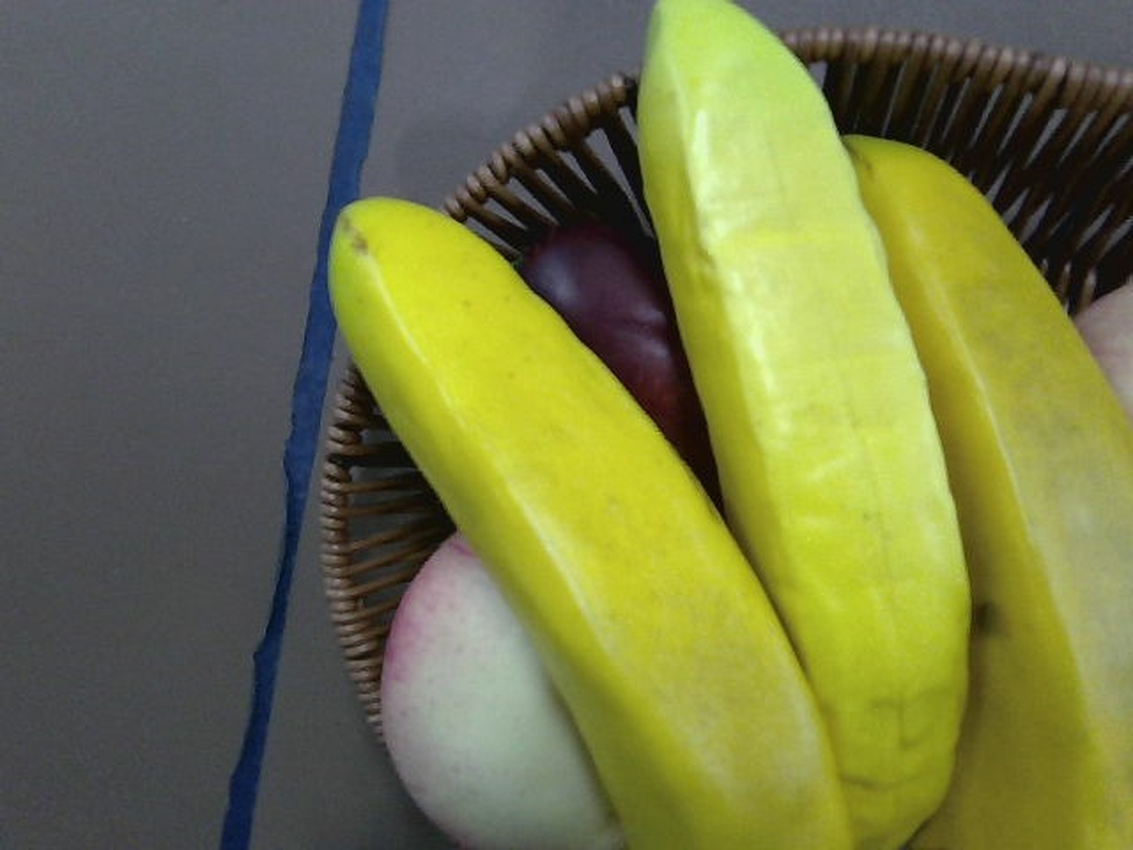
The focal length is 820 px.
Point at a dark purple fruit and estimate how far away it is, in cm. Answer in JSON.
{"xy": [595, 273], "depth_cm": 17.5}
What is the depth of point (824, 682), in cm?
13.7
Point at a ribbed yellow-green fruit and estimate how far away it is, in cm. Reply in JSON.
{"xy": [808, 376], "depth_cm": 13.6}
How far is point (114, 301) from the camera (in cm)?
25.1
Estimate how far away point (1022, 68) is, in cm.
16.4
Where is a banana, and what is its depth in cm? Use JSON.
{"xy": [639, 601], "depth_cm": 13.2}
